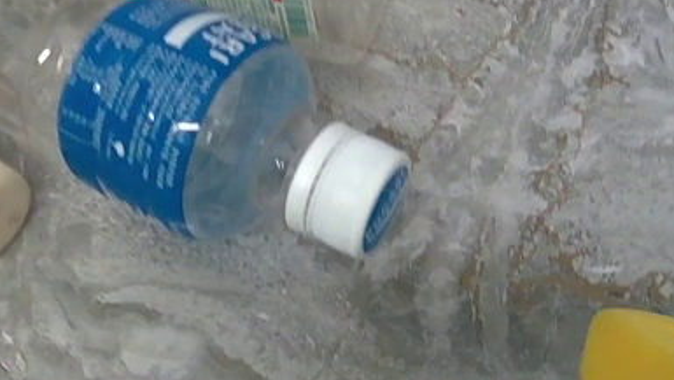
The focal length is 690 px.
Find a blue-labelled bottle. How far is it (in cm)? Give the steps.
Pixel: (174, 104)
Edge pixels: (115, 197), (209, 9)
Size in the image = √((209 − 115)² + (197 − 9)²) = 210 px
Real size ≈ 5.7 cm
Distance = focal length × real size ÷ size in the image = 690 × 5.7 ÷ 210 = 18.7 cm
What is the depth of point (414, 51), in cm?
24.5
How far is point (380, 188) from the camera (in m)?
0.166
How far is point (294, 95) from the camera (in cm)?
18.5
